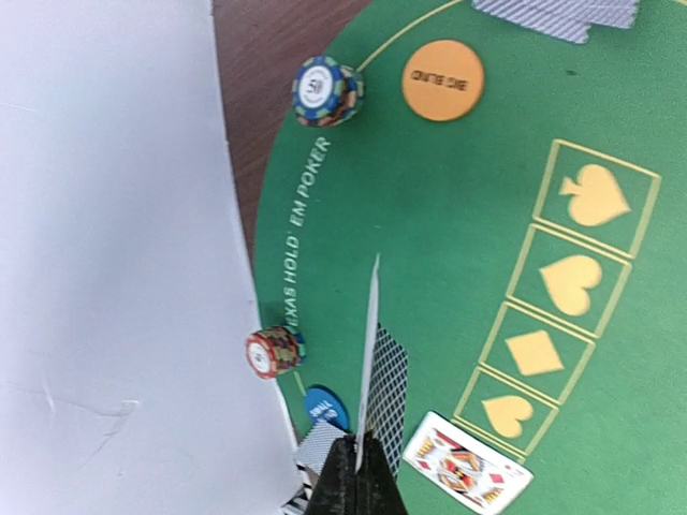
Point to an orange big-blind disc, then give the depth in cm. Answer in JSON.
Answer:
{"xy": [442, 79], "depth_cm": 17.8}

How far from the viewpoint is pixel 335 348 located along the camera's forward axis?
276 millimetres

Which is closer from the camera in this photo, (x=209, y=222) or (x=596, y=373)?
(x=596, y=373)

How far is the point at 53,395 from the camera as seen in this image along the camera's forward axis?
22.6 centimetres

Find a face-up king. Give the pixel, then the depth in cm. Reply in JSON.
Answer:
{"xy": [466, 475], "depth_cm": 21.9}

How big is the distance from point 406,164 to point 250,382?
0.297 metres

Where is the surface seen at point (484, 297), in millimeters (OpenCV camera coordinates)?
(73, 17, 193)

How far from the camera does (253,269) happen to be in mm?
328

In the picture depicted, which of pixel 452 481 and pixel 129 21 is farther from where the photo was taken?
pixel 129 21

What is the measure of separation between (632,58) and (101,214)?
0.400 m

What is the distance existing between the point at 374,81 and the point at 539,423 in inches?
9.22

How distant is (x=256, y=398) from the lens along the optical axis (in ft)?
1.264

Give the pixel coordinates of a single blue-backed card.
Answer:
(370, 333)

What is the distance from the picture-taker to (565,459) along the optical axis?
172 millimetres

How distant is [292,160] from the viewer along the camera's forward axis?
0.874 feet

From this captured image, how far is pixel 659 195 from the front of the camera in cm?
12.5

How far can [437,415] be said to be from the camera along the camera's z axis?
227 millimetres

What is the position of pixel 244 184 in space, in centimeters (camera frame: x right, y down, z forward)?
(-10.0, -7.7, 31.4)

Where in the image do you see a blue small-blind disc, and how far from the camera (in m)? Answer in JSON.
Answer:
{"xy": [324, 407], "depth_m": 0.292}

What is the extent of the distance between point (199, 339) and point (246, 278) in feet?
0.268

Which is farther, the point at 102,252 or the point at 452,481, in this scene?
the point at 102,252
